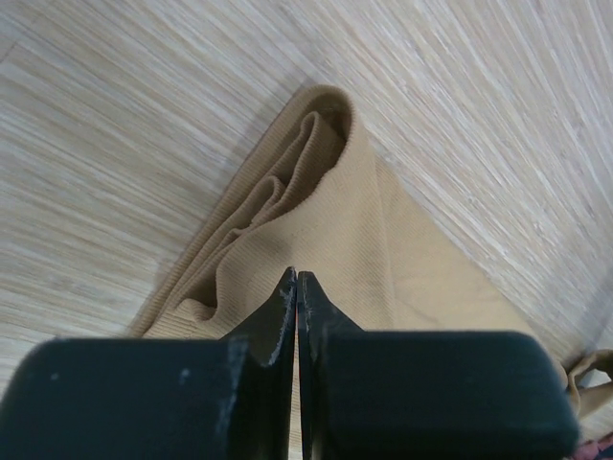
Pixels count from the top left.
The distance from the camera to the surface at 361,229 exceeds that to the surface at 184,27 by 2 inches.
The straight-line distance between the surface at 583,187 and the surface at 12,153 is 15 inches.
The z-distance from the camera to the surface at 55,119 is 5 inches.
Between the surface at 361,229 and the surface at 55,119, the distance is 5 inches.
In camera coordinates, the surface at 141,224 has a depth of 6 inches.
